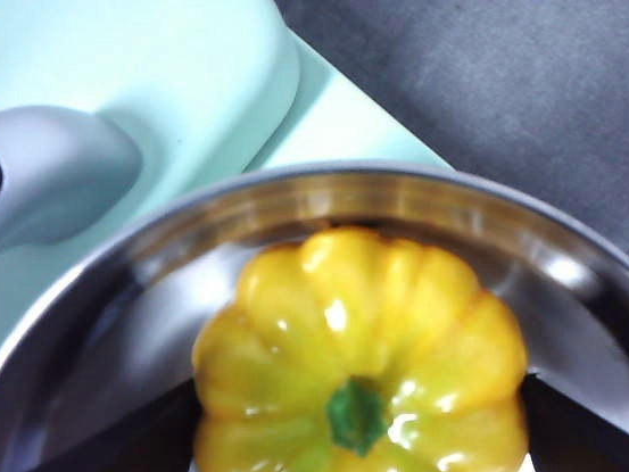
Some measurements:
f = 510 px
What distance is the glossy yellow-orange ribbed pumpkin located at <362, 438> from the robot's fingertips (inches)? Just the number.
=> 1.3
